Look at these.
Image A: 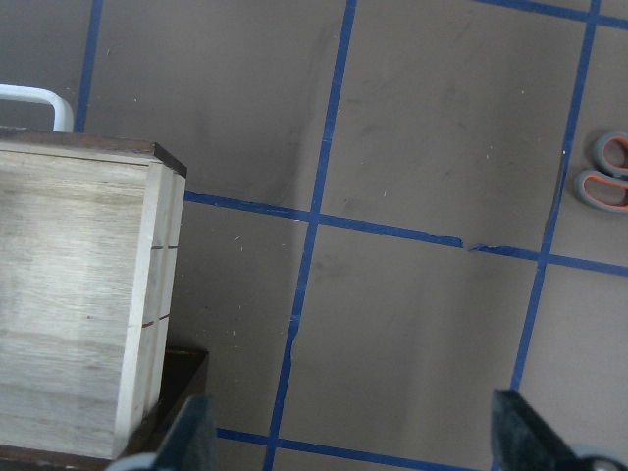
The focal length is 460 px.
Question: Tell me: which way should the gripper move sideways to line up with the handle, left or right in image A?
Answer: left

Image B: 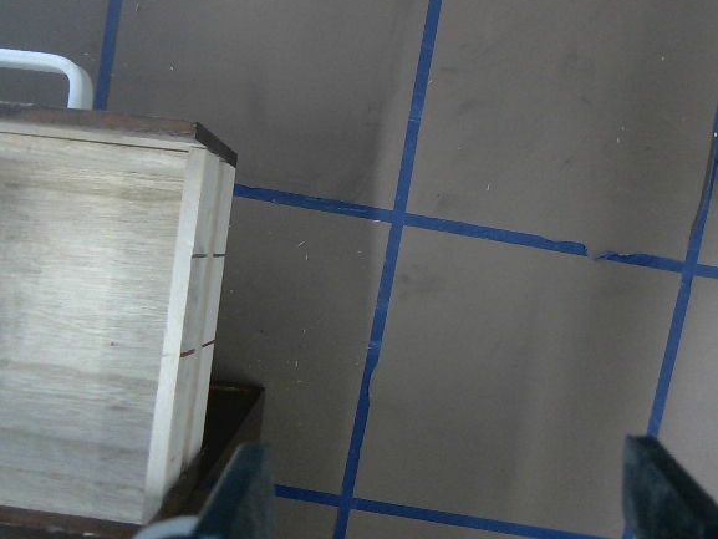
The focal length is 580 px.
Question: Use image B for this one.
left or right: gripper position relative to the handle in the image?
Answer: right

